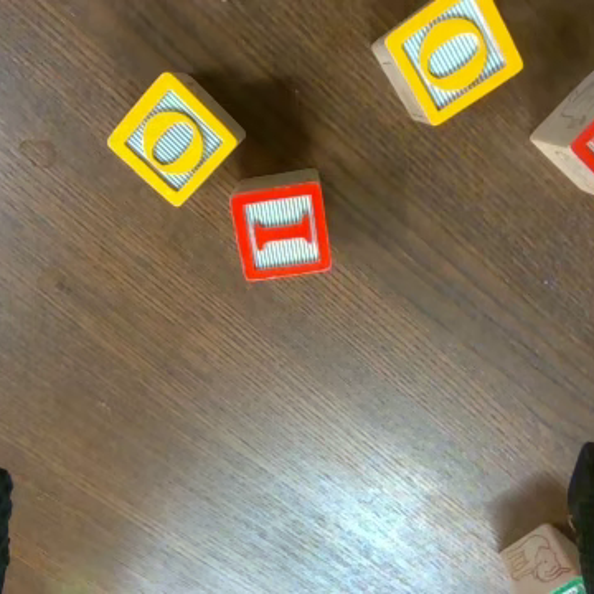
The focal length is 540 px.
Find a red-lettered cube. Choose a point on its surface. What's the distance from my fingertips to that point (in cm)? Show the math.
Where the fingertips would meet: at (267, 488), depth ≈ 9.5 cm
Red-lettered cube: at (278, 200), depth ≈ 17.1 cm
Ahead = object depth - fingertip depth = 17.1 - 9.5 = 7.6 cm
Right of the fingertips ≈ 0.2 cm
Down from the fingertips ≈ -6.5 cm
Distance = √(ahead² + right² + down²) = √(7.6² + 0.2² + (-6.5)²) = 10.0 cm
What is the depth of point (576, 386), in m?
0.223
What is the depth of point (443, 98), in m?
0.157
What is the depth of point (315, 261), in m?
0.178
